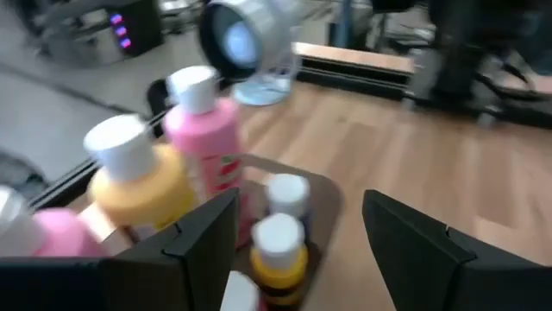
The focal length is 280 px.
In the end effector frame, what up/down move lines me up with the white cap at pixel (117, 139)? Use cm.
up by 2.0cm
The distance from the gripper fingertips to the yellow-orange bottle at pixel (141, 191) is what? Use cm.
8.3cm
If I'm looking through this camera, how far away is the pink bottle at pixel (200, 124)? Use cm.
17.9cm
Tell me the along-axis distance from the gripper's tips to the white cap at pixel (117, 139). Use cm.
2.7cm
how much do we translate the arm in the plane at right angles to the fingers to target the pink bottle at pixel (200, 124)
Use cm.
left by 6.0cm / up by 1.4cm
Which way is the white cap at pixel (117, 139) from the gripper, left or right?
left
